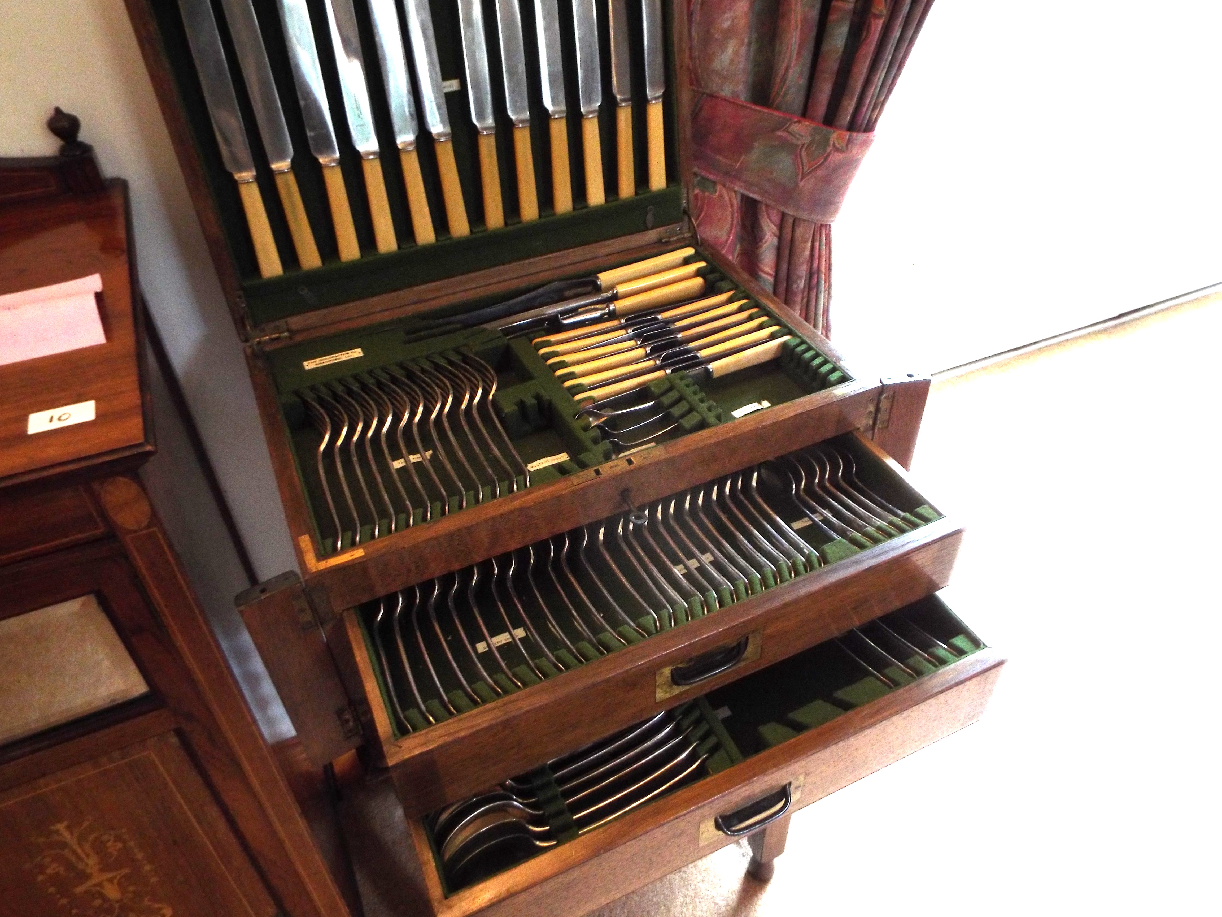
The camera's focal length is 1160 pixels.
est. length of the cutlery drawer at (622, 664):
459 millimeters.
object length the ivory-coloured handle at (259, 230):
80 millimeters.
approx. length of the felt-lined tray at (512, 403):
452 millimeters.
depth order the ivory-coloured handle at (259, 230) vs the wooden drawer front at (629, 666) - farther:
The ivory-coloured handle.
max dimension of the wooden drawer front at (629, 666):
442 millimeters.
